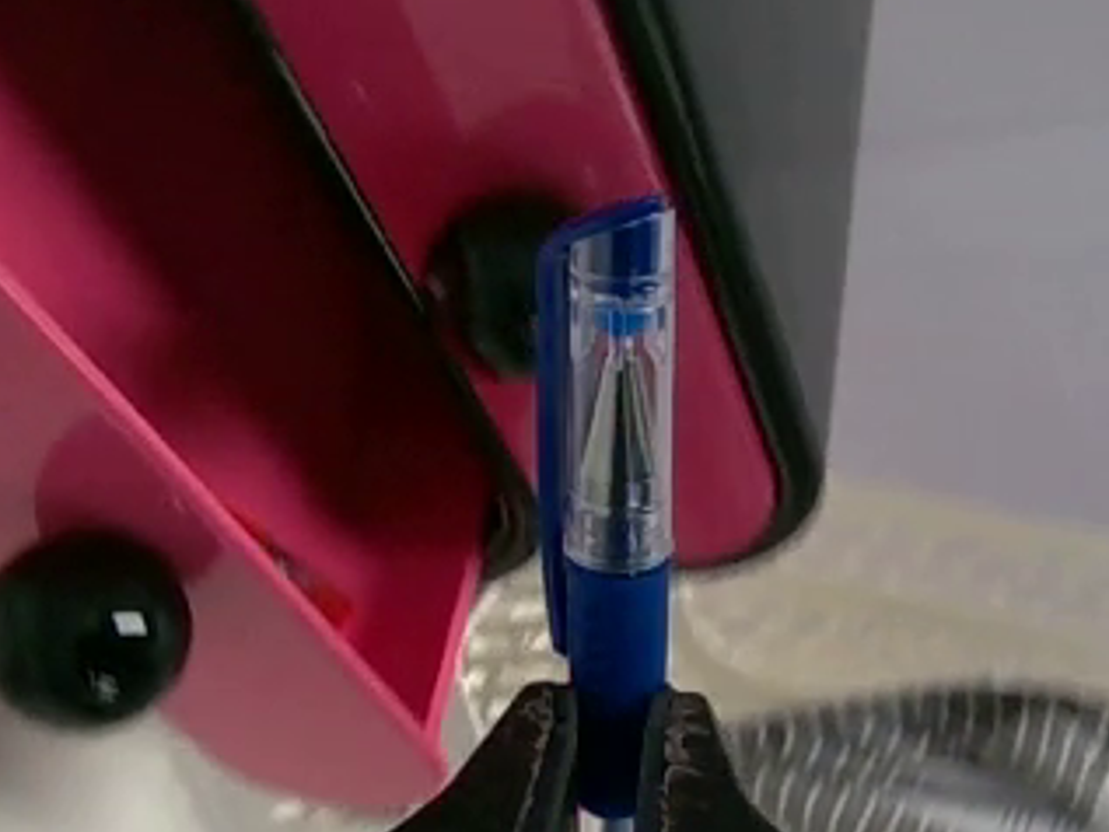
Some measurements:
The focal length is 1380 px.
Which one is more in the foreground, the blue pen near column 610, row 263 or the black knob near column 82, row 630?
blue pen
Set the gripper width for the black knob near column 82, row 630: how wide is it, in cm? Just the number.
2.9
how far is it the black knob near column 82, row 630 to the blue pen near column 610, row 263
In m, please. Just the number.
0.113
